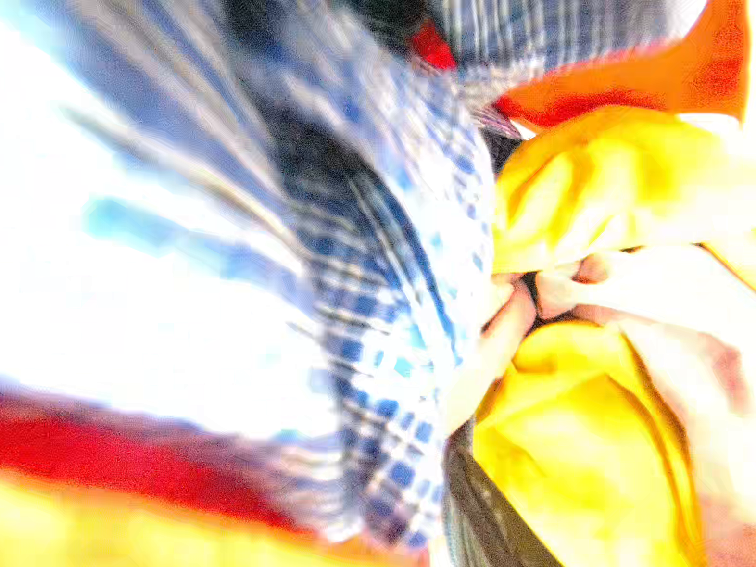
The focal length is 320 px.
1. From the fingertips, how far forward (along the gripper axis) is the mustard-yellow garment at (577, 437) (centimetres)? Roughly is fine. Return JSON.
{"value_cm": 3}
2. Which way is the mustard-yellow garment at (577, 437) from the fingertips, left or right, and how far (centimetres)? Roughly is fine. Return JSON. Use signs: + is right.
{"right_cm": 10}
